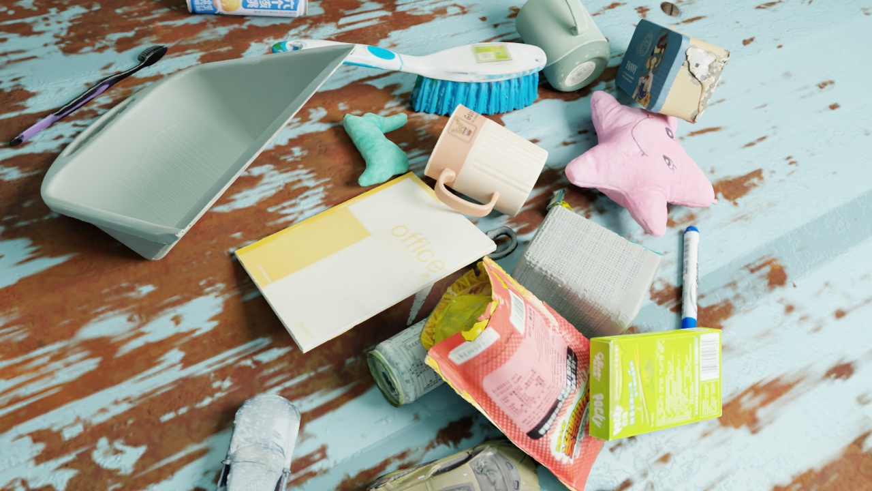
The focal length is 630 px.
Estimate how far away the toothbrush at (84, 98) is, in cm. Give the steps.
Edges: (10, 140), (165, 47)
Physical span across the view ≈ 18.6 cm
Span in pixels = √((165 - 10)² + (140 - 47)²) = 181 px
Depth = focal length × physical span / span in pixels = 630 × 18.6 / 181 = 64.7 cm
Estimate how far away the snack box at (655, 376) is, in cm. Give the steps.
Edges: (589, 383), (722, 383)
Physical span across the view ≈ 12.0 cm
Span in pixels = 722 - 589 = 133 px
Depth = focal length × physical span / span in pixels = 630 × 12.0 / 133 = 56.8 cm
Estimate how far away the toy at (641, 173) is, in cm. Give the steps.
Edges: (592, 119), (717, 201)
Physical span across the view ≈ 17.0 cm
Span in pixels = √((717 - 592)² + (201 - 119)²) = 149 px
Depth = focal length × physical span / span in pixels = 630 × 17.0 / 149 = 71.9 cm
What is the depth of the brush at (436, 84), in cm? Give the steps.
Edges: (272, 51), (544, 53)
Physical span across the view ≈ 29.5 cm
Span in pixels = √((544 - 272)² + (53 - 51)²) = 272 px
Depth = focal length × physical span / span in pixels = 630 × 29.5 / 272 = 68.3 cm
